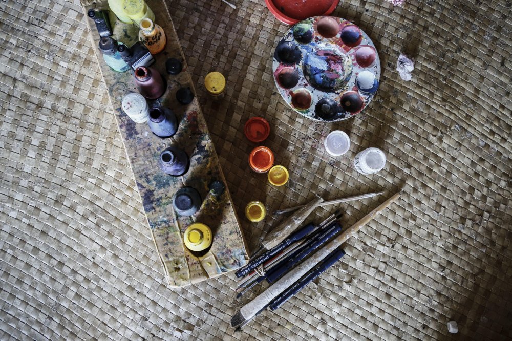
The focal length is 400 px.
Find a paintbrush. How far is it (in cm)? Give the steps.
Position in the image: (303, 269)
Edges: (232, 324), (398, 194)
Apparent size = √((398 − 232)² + (324 − 194)²) = 211 px
Real size ≈ 33.3 cm
Depth = focal length × real size / apparent size = 400 × 33.3 / 211 = 63.1 cm
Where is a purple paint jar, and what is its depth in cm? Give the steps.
Position in the image: (149, 82)
Edges: (137, 67), (160, 96)
Apparent size = √((160 − 137)² + (96 − 67)²) = 37 px
Real size ≈ 5.2 cm
Depth = focal length × real size / apparent size = 400 × 5.2 / 37 = 56.2 cm
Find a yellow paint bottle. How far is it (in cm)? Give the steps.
Position in the image: (152, 36)
Edges: (143, 19), (161, 51)
Apparent size = √((161 − 143)² + (51 − 19)²) = 37 px
Real size ≈ 5.5 cm
Depth = focal length × real size / apparent size = 400 × 5.5 / 37 = 59.5 cm
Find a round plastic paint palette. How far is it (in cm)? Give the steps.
Position in the image: (326, 68)
Edges: (279, 42), (373, 95)
Apparent size = √((373 − 279)² + (95 − 42)²) = 108 px
Real size ≈ 18.4 cm
Depth = focal length × real size / apparent size = 400 × 18.4 / 108 = 68.1 cm
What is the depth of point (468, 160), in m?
0.698
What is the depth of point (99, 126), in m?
0.677
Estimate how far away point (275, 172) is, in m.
0.668
